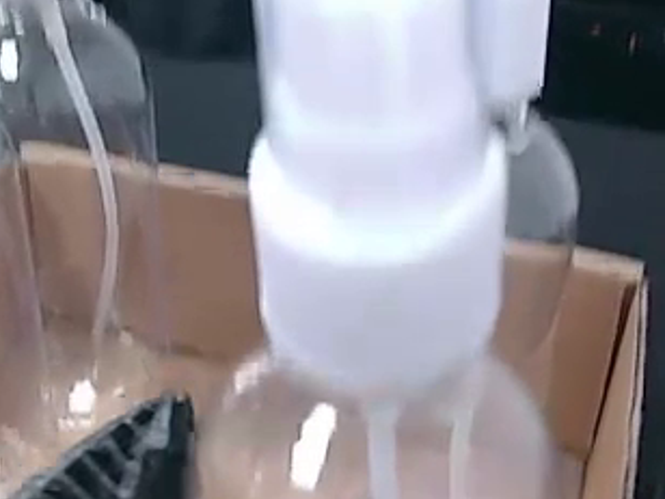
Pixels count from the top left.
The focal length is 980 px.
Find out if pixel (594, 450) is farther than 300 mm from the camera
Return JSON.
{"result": false}
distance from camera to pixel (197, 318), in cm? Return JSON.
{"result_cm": 23.7}
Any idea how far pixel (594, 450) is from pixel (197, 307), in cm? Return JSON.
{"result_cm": 9.6}
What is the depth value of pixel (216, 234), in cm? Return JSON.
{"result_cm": 22.2}
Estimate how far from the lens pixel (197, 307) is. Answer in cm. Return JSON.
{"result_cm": 23.5}
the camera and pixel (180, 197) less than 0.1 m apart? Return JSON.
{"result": false}
